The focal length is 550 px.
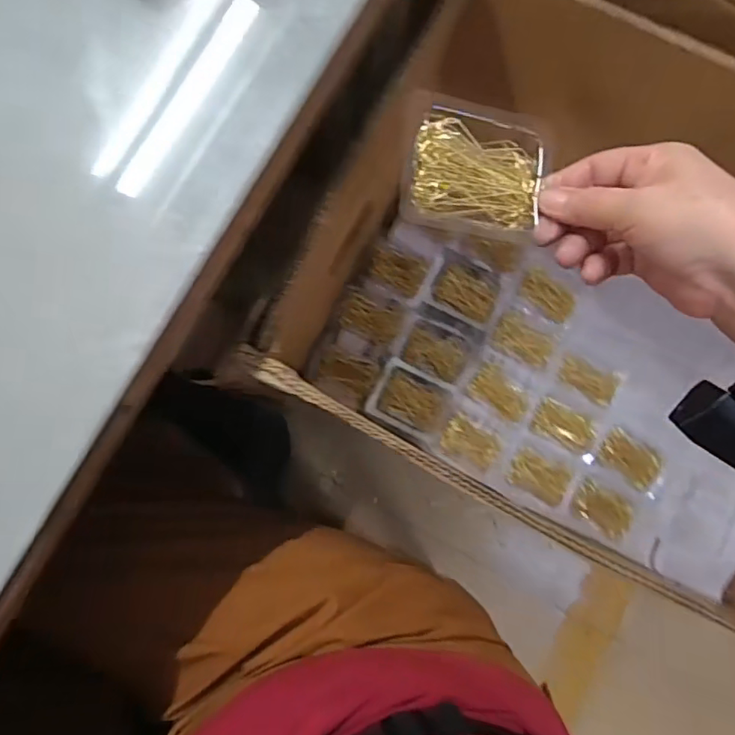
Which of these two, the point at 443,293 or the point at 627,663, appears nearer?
the point at 443,293

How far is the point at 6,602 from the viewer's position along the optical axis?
26.2cm

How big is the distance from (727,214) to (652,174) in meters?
0.05

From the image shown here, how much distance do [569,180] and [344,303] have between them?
1.337 ft

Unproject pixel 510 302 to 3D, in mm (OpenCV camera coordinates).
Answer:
(179, -81, 688)

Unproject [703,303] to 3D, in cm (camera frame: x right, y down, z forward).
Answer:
(16.5, -3.1, 27.0)

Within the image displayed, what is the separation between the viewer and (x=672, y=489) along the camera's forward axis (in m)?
0.68

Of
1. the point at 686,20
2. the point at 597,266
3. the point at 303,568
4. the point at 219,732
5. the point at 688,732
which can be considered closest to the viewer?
the point at 597,266

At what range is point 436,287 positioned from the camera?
0.68 m

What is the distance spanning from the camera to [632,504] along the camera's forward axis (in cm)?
66.4

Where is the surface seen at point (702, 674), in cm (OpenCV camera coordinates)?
(57.5, 52.7, 94.3)

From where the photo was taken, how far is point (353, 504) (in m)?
1.02

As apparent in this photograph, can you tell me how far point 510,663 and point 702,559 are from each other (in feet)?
1.18

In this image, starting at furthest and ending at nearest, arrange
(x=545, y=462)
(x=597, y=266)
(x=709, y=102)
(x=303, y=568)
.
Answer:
(x=545, y=462) → (x=709, y=102) → (x=303, y=568) → (x=597, y=266)

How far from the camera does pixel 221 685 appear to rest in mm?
398

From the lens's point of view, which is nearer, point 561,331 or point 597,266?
point 597,266

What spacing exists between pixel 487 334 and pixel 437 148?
0.42m

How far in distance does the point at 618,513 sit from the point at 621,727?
0.63m

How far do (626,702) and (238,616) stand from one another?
37.46 inches

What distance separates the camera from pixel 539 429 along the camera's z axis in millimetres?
676

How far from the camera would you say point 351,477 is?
1015 mm

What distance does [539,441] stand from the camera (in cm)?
67.4

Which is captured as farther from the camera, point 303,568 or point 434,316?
point 434,316
